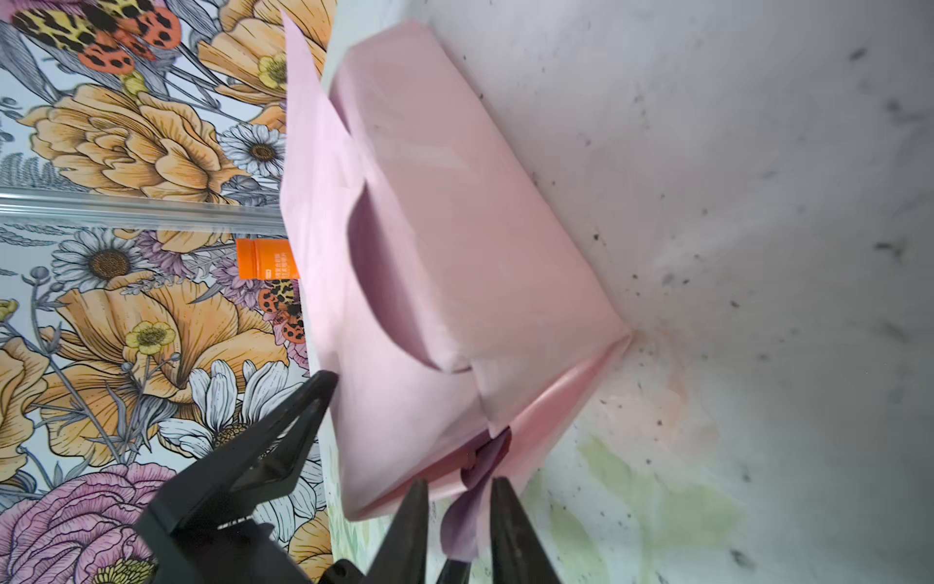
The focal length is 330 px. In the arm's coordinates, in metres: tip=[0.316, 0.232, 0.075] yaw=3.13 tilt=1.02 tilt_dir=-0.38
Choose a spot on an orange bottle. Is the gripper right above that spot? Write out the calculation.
Orange bottle: at (264, 256)
Spot straight below the gripper: (594, 427)
Gap right in the picture ≈ -0.435 m
Gap up in the picture ≈ 0.063 m
Picture right, in the arm's axes = (cos(yaw), sin(yaw)) = (cos(3.13), sin(3.13)) = (-1.000, 0.012)
Picture up, in the arm's axes = (-sin(yaw), cos(yaw)) = (-0.012, -1.000)
Move = gap right · picture right + gap up · picture up = -0.435 · (-1.000, 0.012) + 0.063 · (-0.012, -1.000) = (0.434, -0.068) m
Goal = tip + move = (0.316, 0.232) + (0.434, -0.068) = (0.750, 0.164) m
Distance to move = √(0.434² + (-0.068)²) = 0.439 m
Lined up (within 0.02 m)? 0.439 ≥ 0.02, so no
